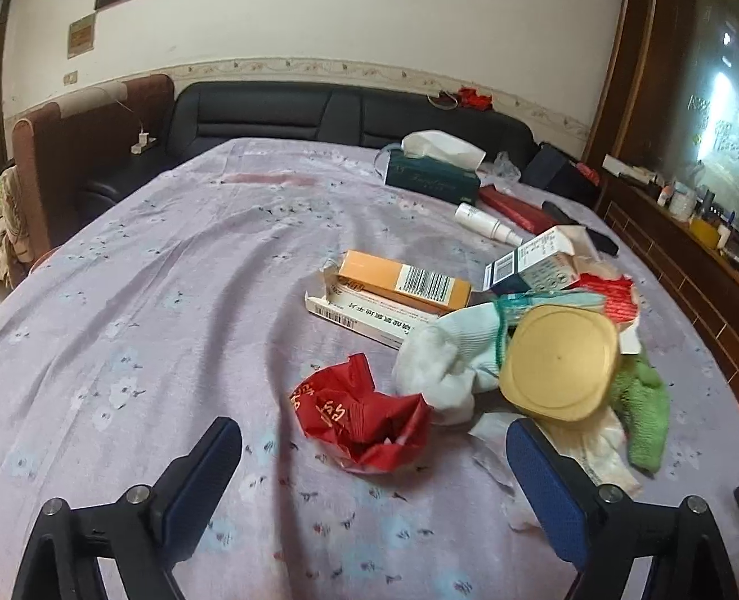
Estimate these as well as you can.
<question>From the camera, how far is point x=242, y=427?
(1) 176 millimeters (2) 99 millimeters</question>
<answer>1</answer>
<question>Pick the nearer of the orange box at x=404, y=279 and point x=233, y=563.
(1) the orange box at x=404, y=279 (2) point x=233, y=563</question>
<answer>2</answer>
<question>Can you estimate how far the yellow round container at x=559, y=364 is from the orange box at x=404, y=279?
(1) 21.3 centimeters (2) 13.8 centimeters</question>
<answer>2</answer>
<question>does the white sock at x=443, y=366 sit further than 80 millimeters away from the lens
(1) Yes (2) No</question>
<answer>1</answer>
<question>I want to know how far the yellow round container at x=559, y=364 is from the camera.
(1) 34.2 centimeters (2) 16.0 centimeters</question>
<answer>2</answer>
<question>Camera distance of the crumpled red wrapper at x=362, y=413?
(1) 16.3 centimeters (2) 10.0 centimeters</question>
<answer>1</answer>
